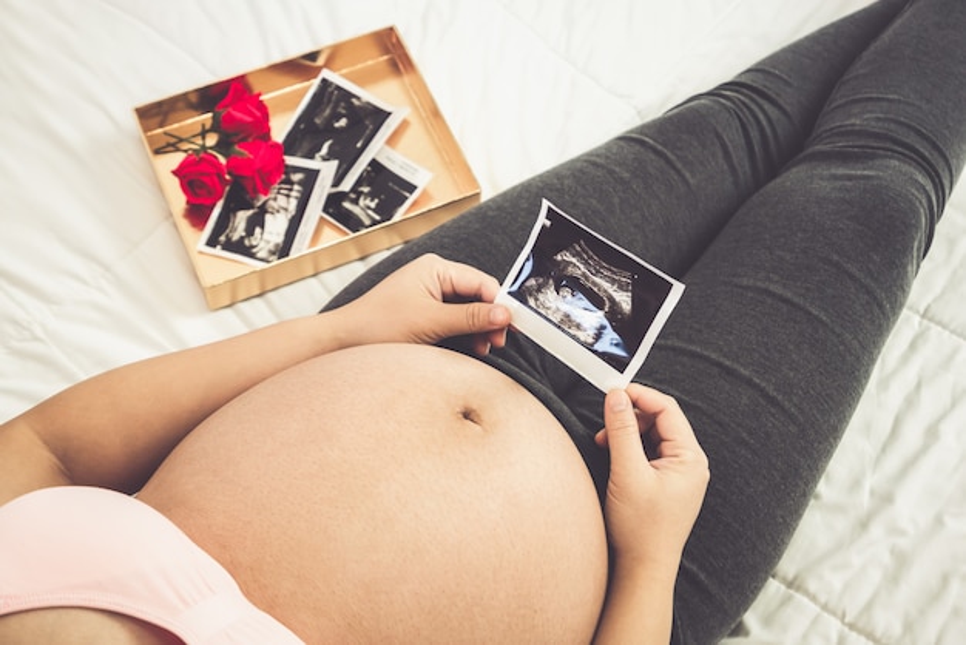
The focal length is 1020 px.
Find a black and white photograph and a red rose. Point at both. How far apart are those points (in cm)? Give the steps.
Black and white photograph: pixel (588, 300), depth ≈ 65.3 cm
Red rose: pixel (243, 114), depth ≈ 89.0 cm
Difference in the image plane ≈ 32.3 cm
Depth difference = 89.0 − 65.3 = 23.7 cm
Total distance = √(difference in the image plane² + depth difference²) = √(32.3² + 23.7²) = 40.1 cm
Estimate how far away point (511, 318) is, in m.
0.657
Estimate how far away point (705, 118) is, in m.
0.831
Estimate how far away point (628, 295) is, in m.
0.647
